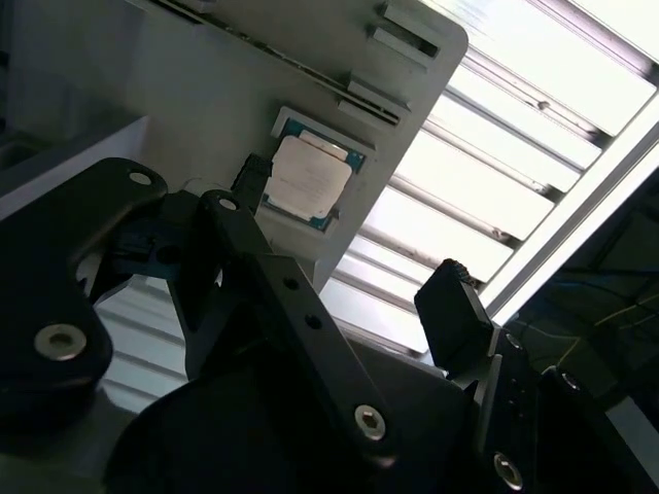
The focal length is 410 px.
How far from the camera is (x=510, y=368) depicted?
10.2cm

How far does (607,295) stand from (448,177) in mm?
1255

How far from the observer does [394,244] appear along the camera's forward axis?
0.276 metres

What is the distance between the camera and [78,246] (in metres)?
0.073

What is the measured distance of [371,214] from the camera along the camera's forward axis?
26.3cm

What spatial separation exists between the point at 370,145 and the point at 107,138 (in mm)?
134

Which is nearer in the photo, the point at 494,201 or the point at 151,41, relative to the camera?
the point at 151,41

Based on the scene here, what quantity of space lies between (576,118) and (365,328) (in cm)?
19.6

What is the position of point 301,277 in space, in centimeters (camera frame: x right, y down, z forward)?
(-0.6, 0.7, 9.0)

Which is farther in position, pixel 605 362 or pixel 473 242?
pixel 605 362

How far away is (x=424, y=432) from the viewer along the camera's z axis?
3.01 inches

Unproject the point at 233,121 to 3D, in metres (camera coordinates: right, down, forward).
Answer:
(-0.053, -0.069, 0.229)

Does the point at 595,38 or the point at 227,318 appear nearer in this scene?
the point at 227,318

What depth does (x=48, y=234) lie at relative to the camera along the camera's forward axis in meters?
0.073

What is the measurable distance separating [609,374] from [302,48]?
1.660 metres

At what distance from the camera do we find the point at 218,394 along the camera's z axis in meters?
0.067

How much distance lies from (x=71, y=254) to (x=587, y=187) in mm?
276

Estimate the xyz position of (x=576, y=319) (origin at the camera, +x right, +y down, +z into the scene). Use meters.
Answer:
(0.784, 0.239, 1.276)

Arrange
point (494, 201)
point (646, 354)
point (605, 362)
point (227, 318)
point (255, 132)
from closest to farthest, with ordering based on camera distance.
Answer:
point (227, 318)
point (255, 132)
point (494, 201)
point (605, 362)
point (646, 354)

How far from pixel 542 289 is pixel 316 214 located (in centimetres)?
117.4

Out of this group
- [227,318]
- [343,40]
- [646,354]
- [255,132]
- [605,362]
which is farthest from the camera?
[646,354]

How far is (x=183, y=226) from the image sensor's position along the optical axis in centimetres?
10.1

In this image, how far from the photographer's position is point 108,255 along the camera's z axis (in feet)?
0.293
